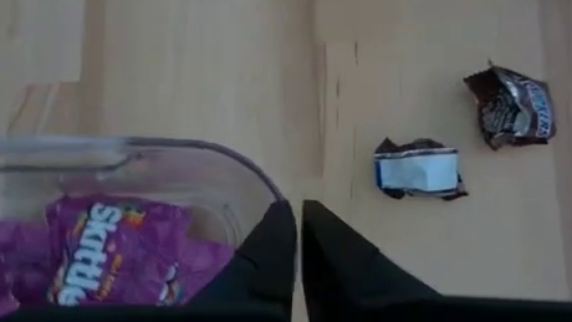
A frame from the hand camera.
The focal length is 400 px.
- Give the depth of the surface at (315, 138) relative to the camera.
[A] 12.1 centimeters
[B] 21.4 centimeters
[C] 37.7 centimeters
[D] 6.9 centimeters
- [B]
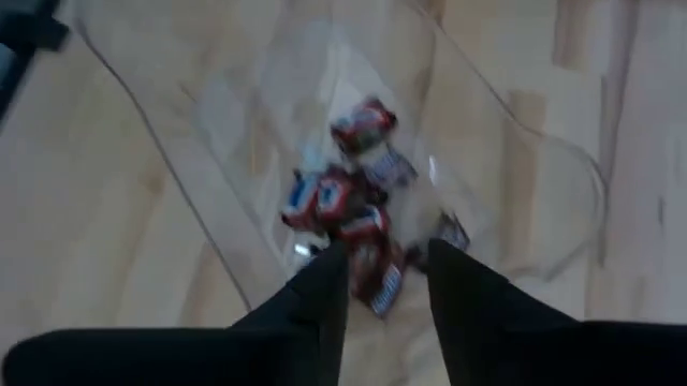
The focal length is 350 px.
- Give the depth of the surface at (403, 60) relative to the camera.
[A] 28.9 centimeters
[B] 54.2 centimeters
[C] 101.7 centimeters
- [A]
